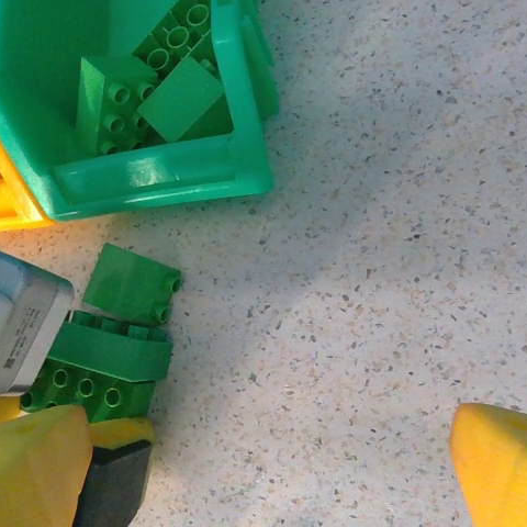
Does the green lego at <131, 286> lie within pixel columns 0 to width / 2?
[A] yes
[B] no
A
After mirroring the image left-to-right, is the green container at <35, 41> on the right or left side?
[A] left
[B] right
B
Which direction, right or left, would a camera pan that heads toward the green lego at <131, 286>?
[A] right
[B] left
B
